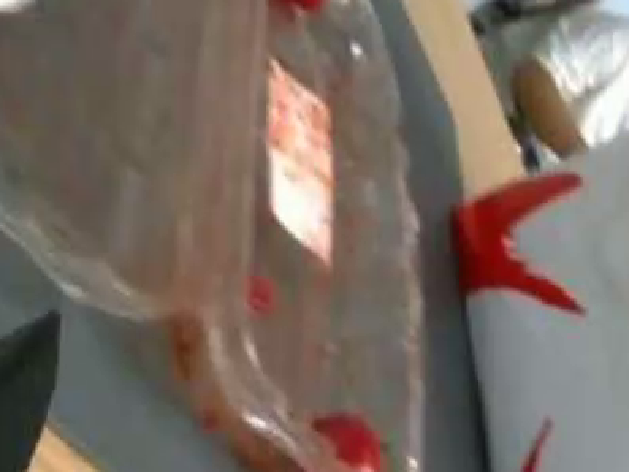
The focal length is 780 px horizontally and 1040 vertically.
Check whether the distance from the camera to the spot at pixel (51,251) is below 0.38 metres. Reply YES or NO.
YES

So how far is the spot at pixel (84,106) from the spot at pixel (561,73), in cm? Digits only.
208.6

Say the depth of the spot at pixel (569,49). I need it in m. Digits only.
2.146

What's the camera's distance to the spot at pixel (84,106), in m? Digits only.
0.196

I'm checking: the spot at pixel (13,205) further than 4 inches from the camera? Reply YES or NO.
YES

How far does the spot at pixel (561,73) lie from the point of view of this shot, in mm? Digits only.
2129

